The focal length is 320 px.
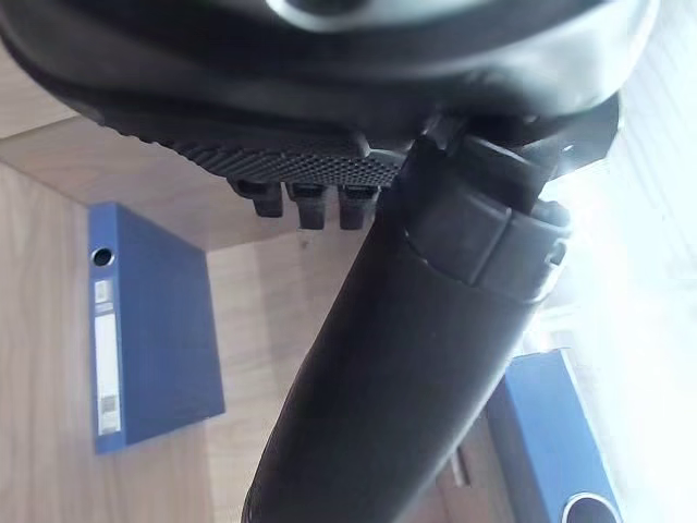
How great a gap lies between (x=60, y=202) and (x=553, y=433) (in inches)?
20.51

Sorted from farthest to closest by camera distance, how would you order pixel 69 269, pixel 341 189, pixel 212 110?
pixel 69 269 > pixel 341 189 > pixel 212 110

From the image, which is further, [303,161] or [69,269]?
[69,269]

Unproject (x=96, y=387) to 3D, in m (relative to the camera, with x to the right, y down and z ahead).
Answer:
(-0.300, 0.124, 0.368)

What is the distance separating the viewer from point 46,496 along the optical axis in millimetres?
294

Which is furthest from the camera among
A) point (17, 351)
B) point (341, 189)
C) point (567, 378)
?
point (17, 351)

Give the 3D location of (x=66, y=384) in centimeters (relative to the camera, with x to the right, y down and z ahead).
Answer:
(-31.2, 11.2, 34.4)

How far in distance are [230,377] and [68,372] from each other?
0.858ft

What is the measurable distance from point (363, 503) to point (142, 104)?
8.1 cm

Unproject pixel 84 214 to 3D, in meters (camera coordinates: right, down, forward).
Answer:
(-0.348, -0.080, 0.409)

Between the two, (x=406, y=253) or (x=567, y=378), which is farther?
(x=567, y=378)

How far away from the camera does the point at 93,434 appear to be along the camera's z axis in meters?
0.357

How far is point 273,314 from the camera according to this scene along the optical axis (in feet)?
1.998

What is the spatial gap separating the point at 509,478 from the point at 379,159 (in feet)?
0.612

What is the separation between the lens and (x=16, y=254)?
0.320 metres

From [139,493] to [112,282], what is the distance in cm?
26.0

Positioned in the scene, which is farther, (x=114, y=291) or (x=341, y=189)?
(x=114, y=291)

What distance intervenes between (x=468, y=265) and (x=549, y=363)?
13.4 centimetres

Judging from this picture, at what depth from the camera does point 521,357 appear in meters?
0.158

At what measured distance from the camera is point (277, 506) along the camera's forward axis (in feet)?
0.249

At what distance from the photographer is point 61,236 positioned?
0.372m

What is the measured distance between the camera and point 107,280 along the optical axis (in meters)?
0.395

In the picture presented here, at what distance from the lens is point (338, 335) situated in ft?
0.202
